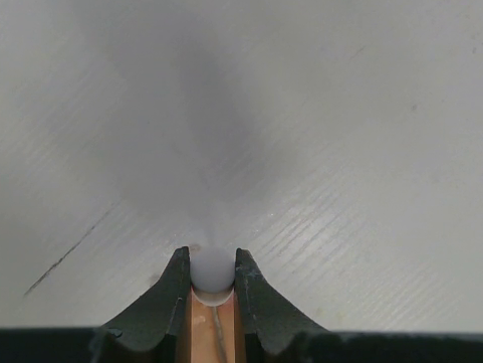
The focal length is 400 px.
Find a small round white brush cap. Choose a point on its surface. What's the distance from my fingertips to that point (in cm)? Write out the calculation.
Where the fingertips would meet: pixel (214, 258), depth ~ 14.9 cm
Small round white brush cap: pixel (213, 269), depth ~ 12.7 cm
Ahead = object depth - fingertip depth = 12.7 - 14.9 = -2.2 cm
Right of the fingertips ~ 0.0 cm
Down from the fingertips ~ 0.1 cm
Total distance = sqrt(ahead**2 + right**2 + down**2) = sqrt((-2.2)**2 + 0.0**2 + 0.1**2) = 2.2 cm
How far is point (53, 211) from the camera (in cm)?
17.2
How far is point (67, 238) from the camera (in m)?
0.176
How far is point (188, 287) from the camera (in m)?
0.106
